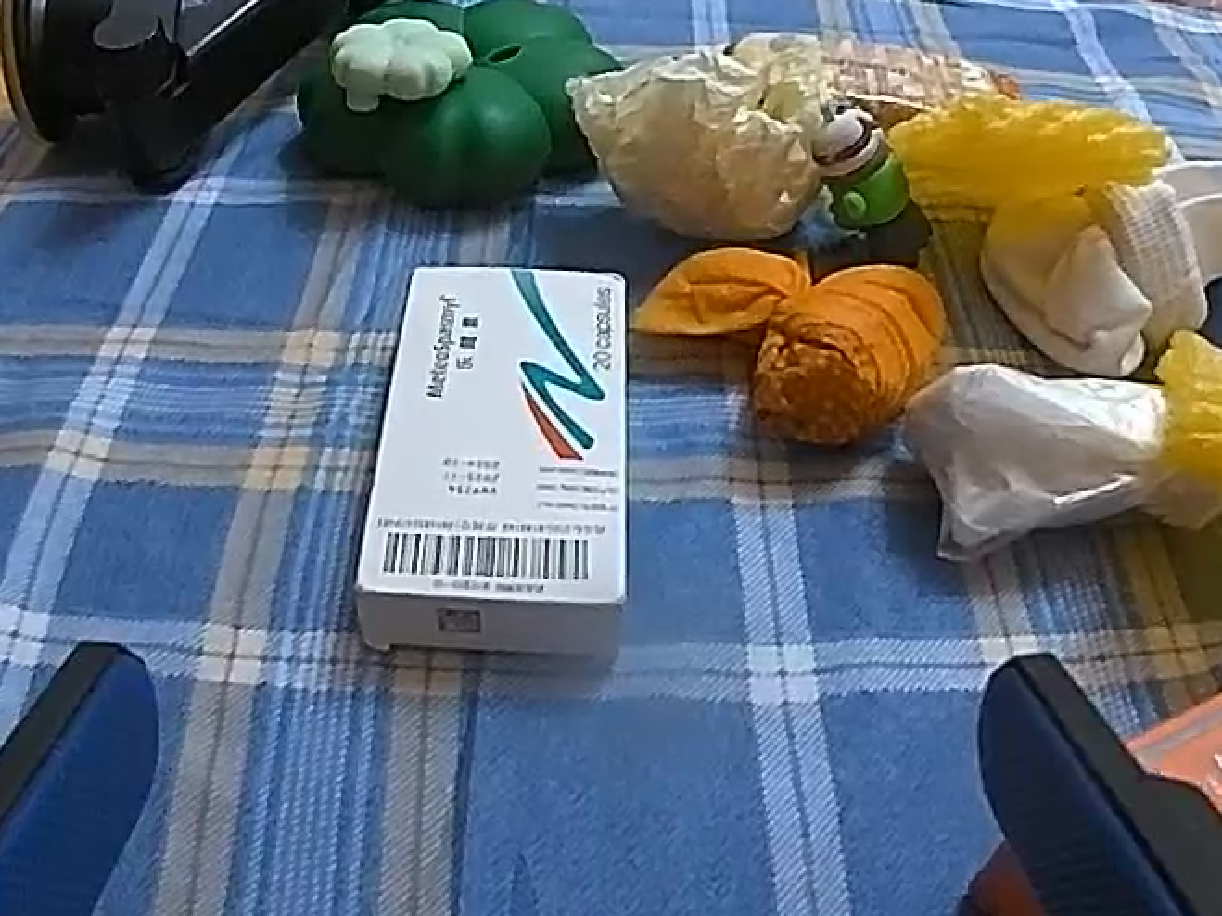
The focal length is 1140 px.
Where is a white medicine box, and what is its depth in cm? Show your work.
Pixel: (499, 458)
Opposite edges: (374, 456), (628, 465)
Apparent size = sqrt((628 - 374)^2 + (465 - 456)^2) = 254 px
Real size: about 5.0 cm
Depth = focal length * real size / apparent size = 1140 * 5.0 / 254 = 22.4 cm
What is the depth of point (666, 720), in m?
0.202
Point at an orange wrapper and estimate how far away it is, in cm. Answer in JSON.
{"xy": [820, 334], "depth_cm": 23.9}
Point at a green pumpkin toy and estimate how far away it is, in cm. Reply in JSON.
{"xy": [449, 102], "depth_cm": 30.2}
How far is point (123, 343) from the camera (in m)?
0.271
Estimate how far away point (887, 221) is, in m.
0.288
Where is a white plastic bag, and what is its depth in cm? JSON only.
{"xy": [1031, 444], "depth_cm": 21.8}
